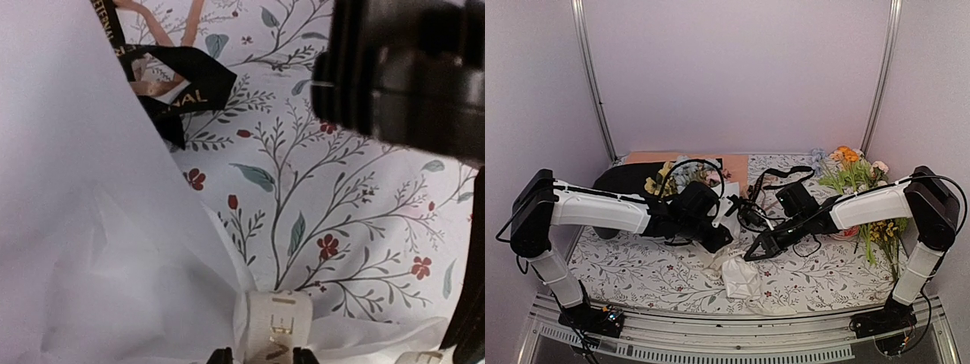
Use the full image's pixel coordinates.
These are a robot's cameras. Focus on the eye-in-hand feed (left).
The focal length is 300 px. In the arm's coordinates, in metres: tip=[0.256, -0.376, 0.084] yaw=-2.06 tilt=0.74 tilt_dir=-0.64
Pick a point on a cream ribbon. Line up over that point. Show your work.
Cream ribbon: at (271, 327)
Spot straight below the gripper: (262, 359)
Gap right in the picture ≈ 0.003 m
Gap up in the picture ≈ 0.011 m
Picture right, in the arm's axes = (cos(yaw), sin(yaw)) = (cos(-2.06), sin(-2.06)) = (-0.470, -0.883)
Picture up, in the arm's axes = (-sin(yaw), cos(yaw)) = (0.883, -0.470)
Move = gap right × picture right + gap up × picture up = 0.003 × (-0.470, -0.883) + 0.011 × (0.883, -0.470) = (0.008, -0.008) m
New position = tip + move = (0.256, -0.376) + (0.008, -0.008) = (0.264, -0.384) m
Length of the move = √(0.008² + (-0.008)²) = 0.011 m
Lined up before moving (within 0.02 m)? 0.011 < 0.02, so yes
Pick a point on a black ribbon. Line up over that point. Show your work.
Black ribbon: at (186, 90)
Spot straight below the gripper: (262, 359)
Gap right in the picture ≈ -0.046 m
Gap up in the picture ≈ 0.160 m
Picture right, in the arm's axes = (cos(yaw), sin(yaw)) = (cos(-2.06), sin(-2.06)) = (-0.470, -0.883)
Picture up, in the arm's axes = (-sin(yaw), cos(yaw)) = (0.883, -0.470)
Move = gap right × picture right + gap up × picture up = -0.046 × (-0.470, -0.883) + 0.160 × (0.883, -0.470) = (0.163, -0.035) m
New position = tip + move = (0.256, -0.376) + (0.163, -0.035) = (0.419, -0.411) m
Length of the move = √(0.163² + (-0.035)²) = 0.167 m
Lined up before moving (within 0.02 m)? 0.167 ≥ 0.02, so no
